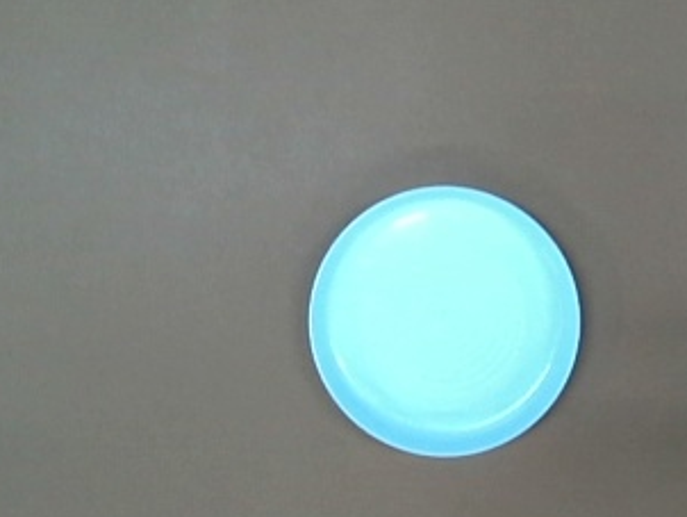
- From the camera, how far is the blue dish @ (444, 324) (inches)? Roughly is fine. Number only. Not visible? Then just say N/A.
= 24
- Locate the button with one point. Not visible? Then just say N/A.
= N/A
